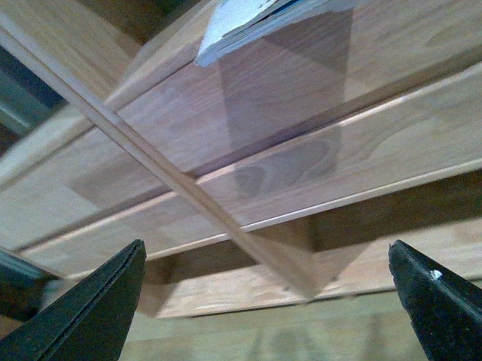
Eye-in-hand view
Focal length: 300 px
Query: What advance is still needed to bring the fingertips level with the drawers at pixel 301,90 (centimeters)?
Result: Approximately 26 cm
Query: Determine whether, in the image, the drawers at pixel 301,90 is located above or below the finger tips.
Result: Above
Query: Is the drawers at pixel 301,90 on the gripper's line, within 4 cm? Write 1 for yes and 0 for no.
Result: 0
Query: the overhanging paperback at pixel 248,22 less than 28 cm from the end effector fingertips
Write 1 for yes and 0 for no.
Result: 1
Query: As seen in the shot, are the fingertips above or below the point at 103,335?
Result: Above
